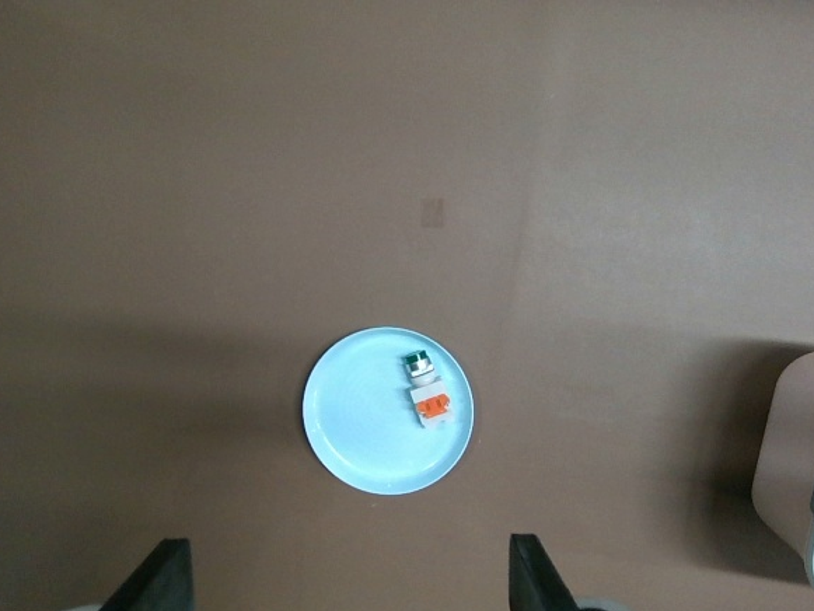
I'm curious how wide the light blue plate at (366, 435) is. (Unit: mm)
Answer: About 182 mm.
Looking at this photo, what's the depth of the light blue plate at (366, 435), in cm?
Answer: About 60.0 cm.
